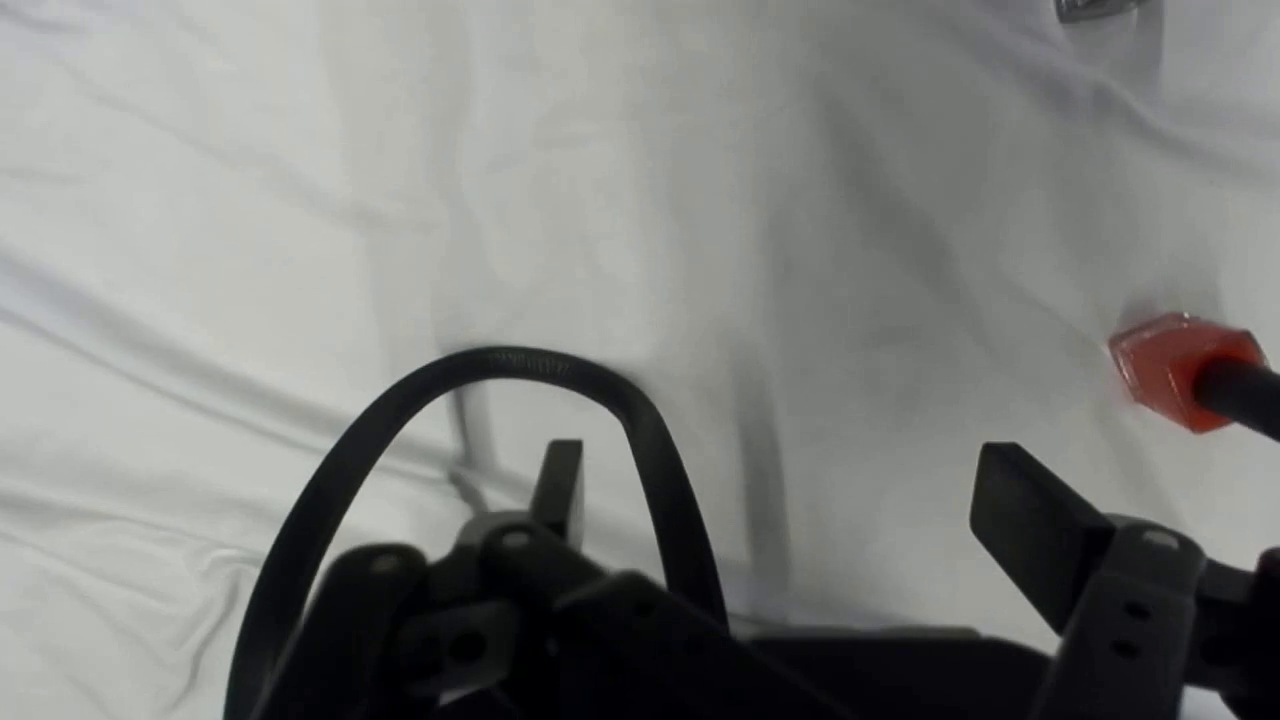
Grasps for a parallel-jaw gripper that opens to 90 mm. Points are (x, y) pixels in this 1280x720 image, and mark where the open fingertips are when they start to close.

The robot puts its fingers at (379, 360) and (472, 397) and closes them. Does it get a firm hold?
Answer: Yes

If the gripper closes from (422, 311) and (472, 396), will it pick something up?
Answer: No

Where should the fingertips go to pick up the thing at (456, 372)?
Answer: [[407, 342], [451, 428]]

